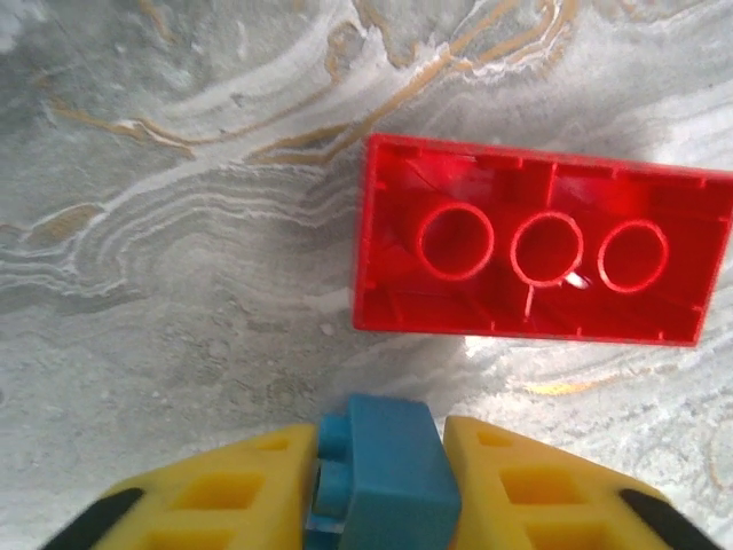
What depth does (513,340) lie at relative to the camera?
4.10 inches

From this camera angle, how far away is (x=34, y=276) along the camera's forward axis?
0.091 meters

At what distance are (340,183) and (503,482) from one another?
6.1 centimetres

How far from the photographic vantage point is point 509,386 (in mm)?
107

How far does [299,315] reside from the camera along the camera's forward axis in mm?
98

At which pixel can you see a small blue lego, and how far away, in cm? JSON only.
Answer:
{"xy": [388, 470], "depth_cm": 7.4}

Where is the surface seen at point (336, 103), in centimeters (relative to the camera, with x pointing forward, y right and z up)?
(8.7, -0.7, 3.3)

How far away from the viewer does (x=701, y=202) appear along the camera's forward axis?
0.081 m

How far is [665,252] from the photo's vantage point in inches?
3.04

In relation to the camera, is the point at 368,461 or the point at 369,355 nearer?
the point at 368,461

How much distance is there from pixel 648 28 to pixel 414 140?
0.196 feet

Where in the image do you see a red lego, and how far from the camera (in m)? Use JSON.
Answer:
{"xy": [538, 259], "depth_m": 0.080}

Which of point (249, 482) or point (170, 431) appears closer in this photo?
point (249, 482)

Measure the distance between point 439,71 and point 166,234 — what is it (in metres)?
0.063

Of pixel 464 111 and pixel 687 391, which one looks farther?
pixel 687 391

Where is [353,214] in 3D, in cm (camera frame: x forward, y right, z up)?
(9.3, -0.4, 1.3)

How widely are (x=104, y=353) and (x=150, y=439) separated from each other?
0.075ft

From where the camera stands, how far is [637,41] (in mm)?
89

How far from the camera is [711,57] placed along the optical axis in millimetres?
92
